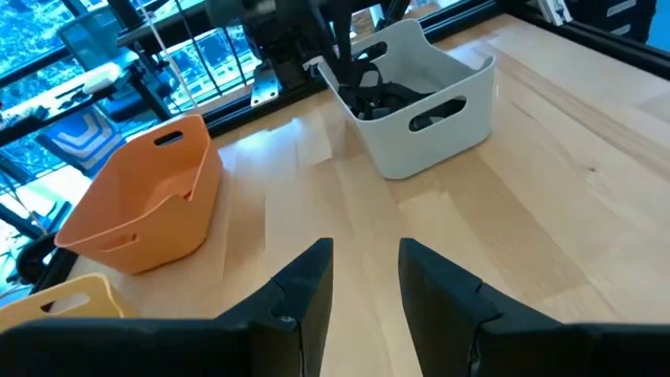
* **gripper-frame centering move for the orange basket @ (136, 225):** left: 207 mm; down: 88 mm
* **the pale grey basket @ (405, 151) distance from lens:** 327 mm
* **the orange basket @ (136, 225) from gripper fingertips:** 301 mm
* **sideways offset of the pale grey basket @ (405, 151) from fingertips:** right: 54 mm
